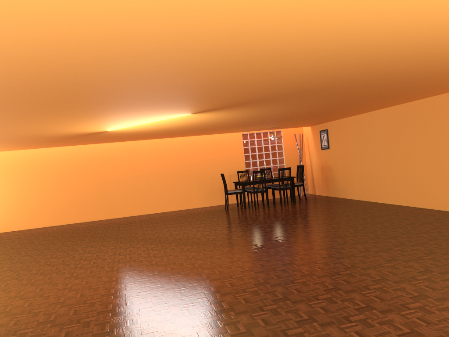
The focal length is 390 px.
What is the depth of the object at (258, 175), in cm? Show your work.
Endpoints: (254, 176), (270, 176)
Real span: about 35.4 cm
Apparent span = 270 - 254 = 16 px
Distance = focal length * real span / apparent span = 390 * 35.4 / 16 = 862.9 cm
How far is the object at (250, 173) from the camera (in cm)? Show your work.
Endpoints: (250, 168), (250, 180)
Real span: about 26.3 cm
Apparent span = 180 - 168 = 12 px
Distance = focal length * real span / apparent span = 390 * 26.3 / 12 = 854.8 cm
